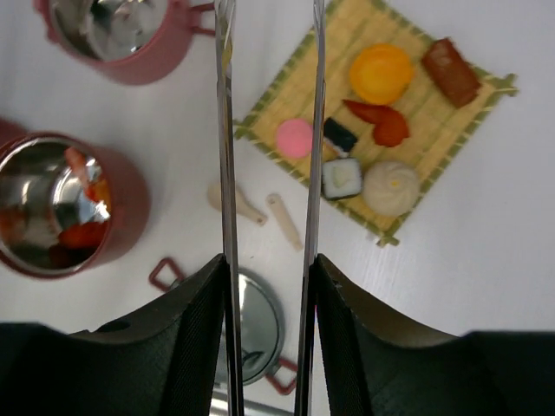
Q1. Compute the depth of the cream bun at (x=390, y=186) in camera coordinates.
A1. 342 mm, roughly.

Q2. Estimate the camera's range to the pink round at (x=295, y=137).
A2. Close to 378 mm.

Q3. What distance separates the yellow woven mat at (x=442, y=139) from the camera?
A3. Estimated at 371 mm.

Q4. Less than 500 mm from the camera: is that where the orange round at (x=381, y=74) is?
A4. Yes

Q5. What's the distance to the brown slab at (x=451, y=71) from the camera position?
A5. Around 352 mm.

